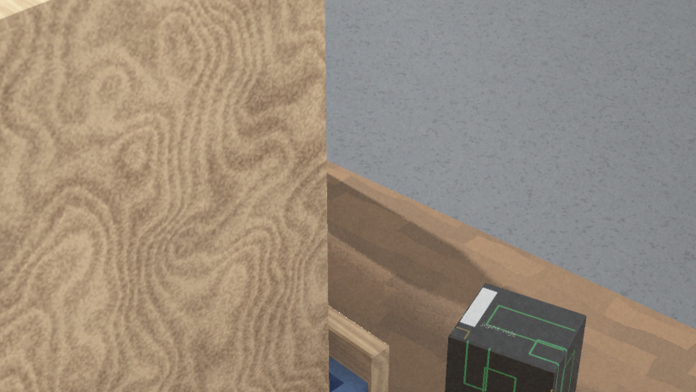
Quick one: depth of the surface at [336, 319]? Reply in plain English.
The camera is separated from the surface at [336, 319] by 606 mm.
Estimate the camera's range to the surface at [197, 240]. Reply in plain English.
The distance from the camera to the surface at [197, 240] is 429 mm.
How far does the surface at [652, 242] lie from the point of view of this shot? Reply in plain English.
Relative to the camera, the surface at [652, 242] sits at a depth of 2276 mm.
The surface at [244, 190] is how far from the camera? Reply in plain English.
The surface at [244, 190] appears at a camera distance of 436 mm.
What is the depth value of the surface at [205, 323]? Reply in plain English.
The range from the camera to the surface at [205, 323] is 452 mm.
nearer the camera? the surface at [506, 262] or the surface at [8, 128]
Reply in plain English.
Measured from the camera, the closer of the surface at [506, 262] and the surface at [8, 128] is the surface at [8, 128].
